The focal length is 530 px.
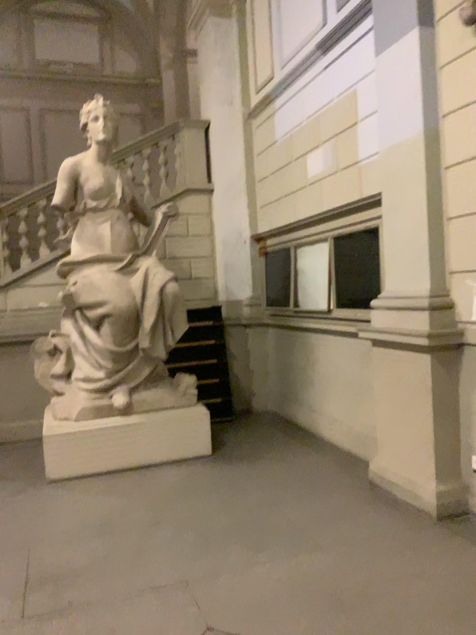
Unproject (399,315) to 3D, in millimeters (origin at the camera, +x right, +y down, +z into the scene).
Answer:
(1219, 34, 3973)

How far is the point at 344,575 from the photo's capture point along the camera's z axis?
2.95 m

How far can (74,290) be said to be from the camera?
195 inches

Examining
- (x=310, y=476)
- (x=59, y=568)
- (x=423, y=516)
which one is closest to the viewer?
(x=59, y=568)

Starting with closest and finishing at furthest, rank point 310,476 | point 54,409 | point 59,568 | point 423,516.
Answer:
point 59,568, point 423,516, point 310,476, point 54,409

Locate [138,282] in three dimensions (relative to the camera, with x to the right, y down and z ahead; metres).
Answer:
(-0.92, -0.26, 4.95)

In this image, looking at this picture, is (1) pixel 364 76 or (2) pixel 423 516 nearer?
(2) pixel 423 516

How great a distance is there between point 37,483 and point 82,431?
1.85ft

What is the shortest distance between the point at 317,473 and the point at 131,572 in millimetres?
1956

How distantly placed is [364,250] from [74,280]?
8.87 feet

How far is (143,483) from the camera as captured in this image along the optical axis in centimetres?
450

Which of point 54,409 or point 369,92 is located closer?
point 369,92

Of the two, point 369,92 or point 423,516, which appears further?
point 369,92

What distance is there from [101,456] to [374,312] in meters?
2.77

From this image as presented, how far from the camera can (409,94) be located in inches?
153

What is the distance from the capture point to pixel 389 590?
9.16 feet

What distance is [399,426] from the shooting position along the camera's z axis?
13.4 ft

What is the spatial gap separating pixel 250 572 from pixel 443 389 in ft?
5.88

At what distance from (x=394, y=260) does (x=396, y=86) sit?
135 centimetres

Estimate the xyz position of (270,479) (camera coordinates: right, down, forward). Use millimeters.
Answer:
(282, 1424, 4477)

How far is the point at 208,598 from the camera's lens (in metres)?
2.81

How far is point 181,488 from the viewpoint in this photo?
4.35 m

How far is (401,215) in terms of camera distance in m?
4.05
